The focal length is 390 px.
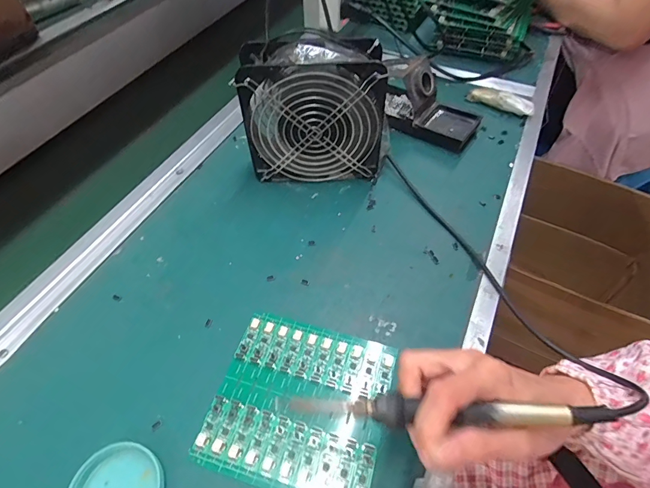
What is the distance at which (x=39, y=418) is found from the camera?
0.33 meters

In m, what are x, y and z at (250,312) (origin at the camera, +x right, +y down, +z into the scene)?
(-0.073, 0.066, 0.383)

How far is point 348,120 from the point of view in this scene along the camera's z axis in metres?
0.42

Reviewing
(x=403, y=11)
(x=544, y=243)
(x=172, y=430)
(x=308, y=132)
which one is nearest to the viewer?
(x=172, y=430)

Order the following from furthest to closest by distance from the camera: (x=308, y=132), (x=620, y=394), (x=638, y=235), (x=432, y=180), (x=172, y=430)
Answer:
(x=638, y=235) > (x=432, y=180) > (x=308, y=132) > (x=172, y=430) > (x=620, y=394)

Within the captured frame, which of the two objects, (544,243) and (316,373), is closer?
(316,373)

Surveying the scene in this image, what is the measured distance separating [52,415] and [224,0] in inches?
21.53

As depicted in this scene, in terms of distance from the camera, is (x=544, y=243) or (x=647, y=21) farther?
(x=544, y=243)

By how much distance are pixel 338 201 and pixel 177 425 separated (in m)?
0.28

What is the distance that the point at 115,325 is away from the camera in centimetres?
37.7

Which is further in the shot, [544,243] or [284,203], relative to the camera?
[544,243]

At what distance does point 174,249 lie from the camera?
1.403 feet

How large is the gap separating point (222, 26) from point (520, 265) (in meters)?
1.05

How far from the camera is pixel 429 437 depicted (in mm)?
231

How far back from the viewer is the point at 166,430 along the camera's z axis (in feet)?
1.05

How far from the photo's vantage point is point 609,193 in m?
0.93

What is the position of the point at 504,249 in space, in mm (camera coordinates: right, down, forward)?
(191, 6, 421)

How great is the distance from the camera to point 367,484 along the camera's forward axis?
29.3 cm

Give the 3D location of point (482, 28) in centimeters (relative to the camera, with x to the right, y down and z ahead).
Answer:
(24.0, -33.0, 60.3)

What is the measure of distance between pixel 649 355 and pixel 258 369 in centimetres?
31.2

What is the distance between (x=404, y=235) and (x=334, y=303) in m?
0.11

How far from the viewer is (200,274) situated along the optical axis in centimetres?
41.0

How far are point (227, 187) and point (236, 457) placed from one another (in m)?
0.30
